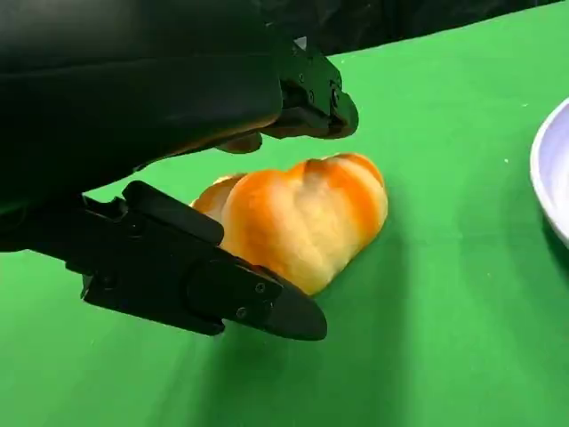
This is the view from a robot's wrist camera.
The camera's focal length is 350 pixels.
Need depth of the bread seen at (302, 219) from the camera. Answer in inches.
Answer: Approximately 5.6 inches
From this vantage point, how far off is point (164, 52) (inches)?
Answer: Approximately 2.5 inches
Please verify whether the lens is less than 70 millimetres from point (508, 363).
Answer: No
